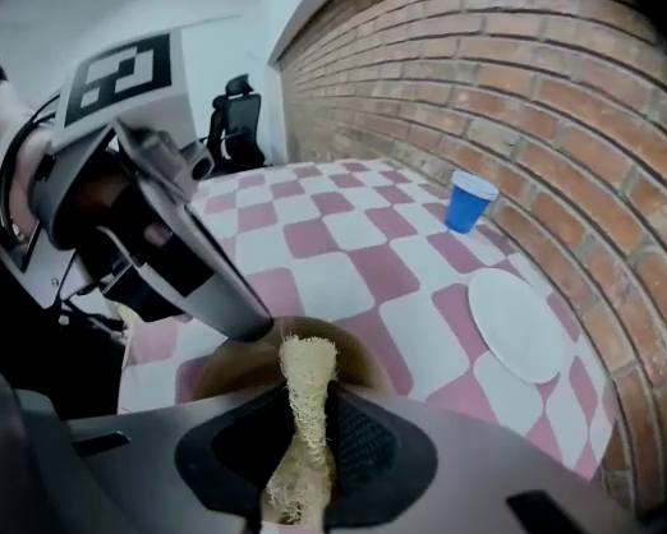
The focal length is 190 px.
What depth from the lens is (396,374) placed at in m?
0.149

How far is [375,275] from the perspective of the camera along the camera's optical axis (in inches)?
9.00

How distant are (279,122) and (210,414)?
9.093ft

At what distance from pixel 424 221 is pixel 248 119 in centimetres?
174.7

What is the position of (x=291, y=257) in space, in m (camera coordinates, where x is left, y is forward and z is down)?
(0.053, 0.242, -0.013)

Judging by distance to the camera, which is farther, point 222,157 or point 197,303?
point 222,157

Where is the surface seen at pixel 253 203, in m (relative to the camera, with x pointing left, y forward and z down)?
(0.151, 0.348, -0.126)

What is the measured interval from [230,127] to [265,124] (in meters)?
0.859

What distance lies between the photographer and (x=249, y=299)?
96 mm

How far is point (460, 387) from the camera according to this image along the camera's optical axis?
141mm

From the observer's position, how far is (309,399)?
77 millimetres

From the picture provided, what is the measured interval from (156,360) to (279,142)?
106.14 inches

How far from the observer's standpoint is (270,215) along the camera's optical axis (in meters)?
0.317

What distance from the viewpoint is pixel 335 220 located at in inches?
12.16

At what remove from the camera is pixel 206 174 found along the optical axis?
0.395 feet

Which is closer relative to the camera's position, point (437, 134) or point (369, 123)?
point (437, 134)

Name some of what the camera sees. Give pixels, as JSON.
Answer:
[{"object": "bowl", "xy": [231, 367]}]

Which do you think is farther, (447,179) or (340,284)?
(447,179)
